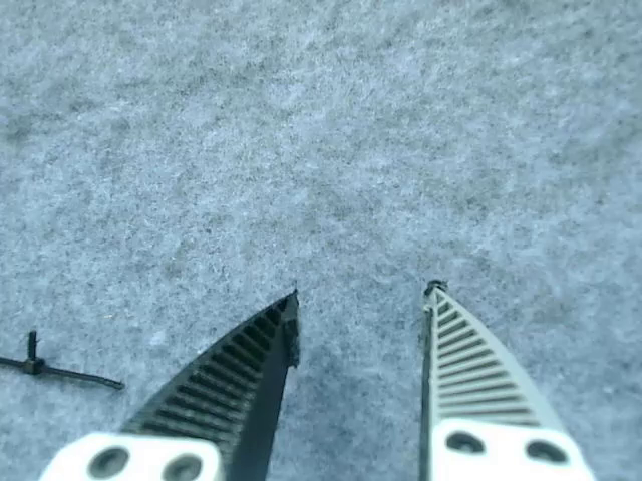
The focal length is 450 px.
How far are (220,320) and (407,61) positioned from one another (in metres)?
0.100

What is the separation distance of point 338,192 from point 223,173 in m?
0.040

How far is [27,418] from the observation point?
5.89 inches

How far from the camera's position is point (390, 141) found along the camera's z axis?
0.456 ft

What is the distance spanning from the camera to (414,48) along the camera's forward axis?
0.470 feet

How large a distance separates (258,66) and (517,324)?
115 millimetres

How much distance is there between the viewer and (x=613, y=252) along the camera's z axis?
0.391 feet

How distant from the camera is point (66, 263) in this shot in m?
0.158

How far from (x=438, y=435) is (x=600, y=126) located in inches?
3.93

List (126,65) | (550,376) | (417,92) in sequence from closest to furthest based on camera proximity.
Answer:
(550,376) → (417,92) → (126,65)

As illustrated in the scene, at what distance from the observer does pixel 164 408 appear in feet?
0.276

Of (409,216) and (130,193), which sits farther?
(130,193)

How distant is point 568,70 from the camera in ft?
0.430

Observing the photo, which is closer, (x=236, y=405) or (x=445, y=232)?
(x=236, y=405)

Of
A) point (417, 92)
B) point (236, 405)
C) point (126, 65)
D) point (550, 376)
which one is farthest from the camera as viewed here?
point (126, 65)

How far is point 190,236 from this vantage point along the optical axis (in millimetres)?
149

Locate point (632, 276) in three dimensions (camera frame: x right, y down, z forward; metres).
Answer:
(0.081, 0.009, 0.117)

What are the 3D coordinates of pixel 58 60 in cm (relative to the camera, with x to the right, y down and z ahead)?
(-10.1, -7.0, 17.6)

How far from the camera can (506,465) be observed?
71mm

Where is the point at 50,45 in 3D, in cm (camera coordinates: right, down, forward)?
(-10.6, -7.7, 17.9)

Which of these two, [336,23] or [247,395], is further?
[336,23]

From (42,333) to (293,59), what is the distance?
0.413 ft

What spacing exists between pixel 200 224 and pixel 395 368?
76 mm
